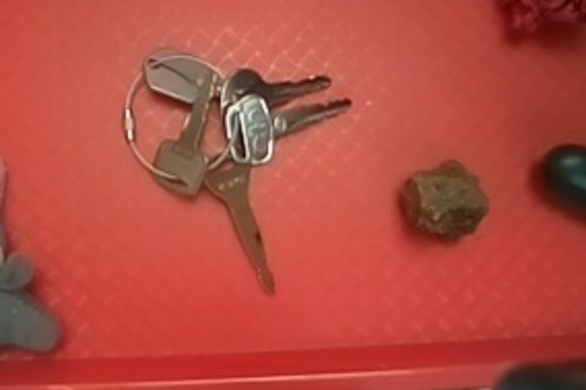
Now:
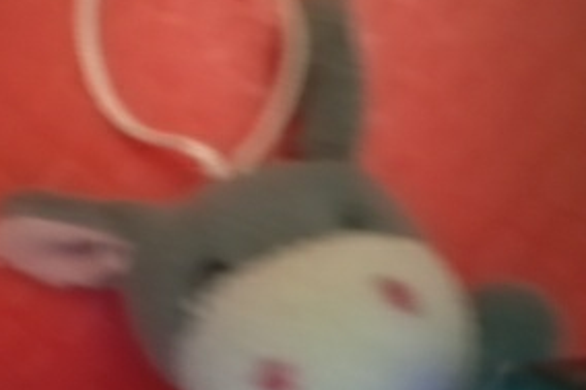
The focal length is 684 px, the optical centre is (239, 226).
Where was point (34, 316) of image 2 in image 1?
out of view
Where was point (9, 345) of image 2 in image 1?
out of view
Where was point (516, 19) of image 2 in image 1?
[66, 168]
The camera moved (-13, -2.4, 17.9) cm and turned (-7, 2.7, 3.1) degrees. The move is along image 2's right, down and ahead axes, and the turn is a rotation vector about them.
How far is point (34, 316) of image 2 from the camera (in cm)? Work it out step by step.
In image 1: out of view, so can't triangulate
Depth ≈ 10.0 cm
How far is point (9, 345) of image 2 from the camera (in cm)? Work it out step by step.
In image 1: out of view, so can't triangulate
Depth ≈ 10.0 cm
